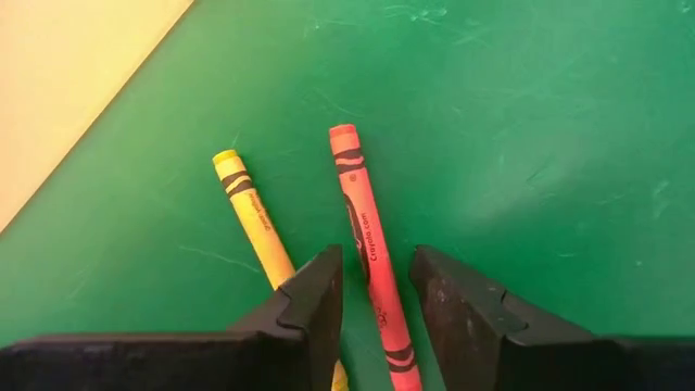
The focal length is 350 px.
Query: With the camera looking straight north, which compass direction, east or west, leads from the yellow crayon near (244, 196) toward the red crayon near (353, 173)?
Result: East.
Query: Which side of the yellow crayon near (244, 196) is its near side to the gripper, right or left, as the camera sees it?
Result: Right.
